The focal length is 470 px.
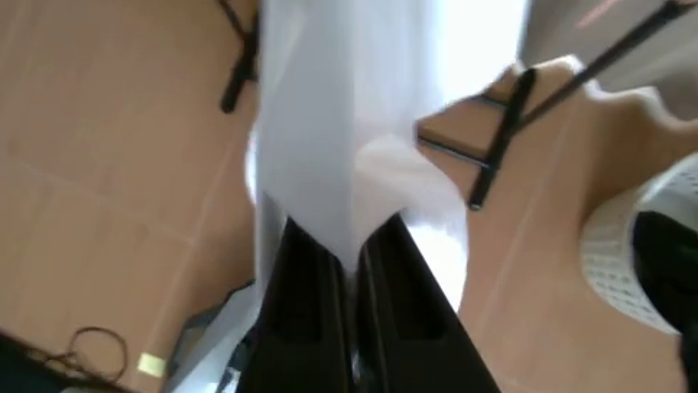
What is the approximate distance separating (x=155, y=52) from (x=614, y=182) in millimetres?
1357

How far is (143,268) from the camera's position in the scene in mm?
1354

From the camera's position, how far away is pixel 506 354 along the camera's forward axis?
4.206ft

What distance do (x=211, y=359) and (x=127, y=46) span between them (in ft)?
3.24

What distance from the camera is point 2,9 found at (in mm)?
1450

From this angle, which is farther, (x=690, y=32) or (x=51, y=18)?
(x=51, y=18)

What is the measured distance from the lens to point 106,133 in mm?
1392

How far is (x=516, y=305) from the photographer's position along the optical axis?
1292mm

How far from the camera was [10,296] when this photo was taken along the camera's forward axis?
1365 millimetres

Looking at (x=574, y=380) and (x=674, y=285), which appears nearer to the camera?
(x=674, y=285)

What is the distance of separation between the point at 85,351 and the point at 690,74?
174.8 centimetres

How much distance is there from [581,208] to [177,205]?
112.8 centimetres

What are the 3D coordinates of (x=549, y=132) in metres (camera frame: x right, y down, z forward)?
(0.537, -0.171, 1.326)

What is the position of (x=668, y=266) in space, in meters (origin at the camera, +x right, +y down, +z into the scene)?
(0.795, 0.177, 1.239)

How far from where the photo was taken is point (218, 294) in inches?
52.71

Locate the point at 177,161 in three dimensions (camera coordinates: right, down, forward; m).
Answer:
(-0.515, -0.106, 1.375)

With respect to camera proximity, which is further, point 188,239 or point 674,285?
point 188,239

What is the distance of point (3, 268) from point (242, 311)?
0.89 metres

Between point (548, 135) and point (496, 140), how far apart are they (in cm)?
14.3

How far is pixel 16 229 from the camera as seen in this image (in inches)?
54.40

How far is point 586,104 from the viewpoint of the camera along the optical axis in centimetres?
132.7
